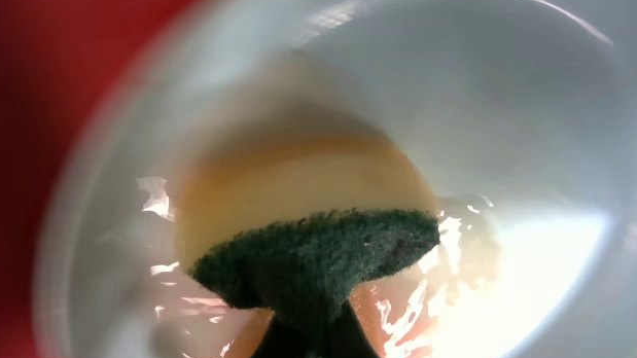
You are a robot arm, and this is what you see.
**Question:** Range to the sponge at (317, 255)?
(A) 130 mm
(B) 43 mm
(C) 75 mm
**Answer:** C

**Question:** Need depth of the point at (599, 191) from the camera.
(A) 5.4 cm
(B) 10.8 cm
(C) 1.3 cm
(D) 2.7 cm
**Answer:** B

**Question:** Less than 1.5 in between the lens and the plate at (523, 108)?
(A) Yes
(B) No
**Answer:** B

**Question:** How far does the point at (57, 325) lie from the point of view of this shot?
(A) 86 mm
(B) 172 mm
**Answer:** A

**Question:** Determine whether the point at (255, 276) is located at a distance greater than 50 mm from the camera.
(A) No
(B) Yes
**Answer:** B

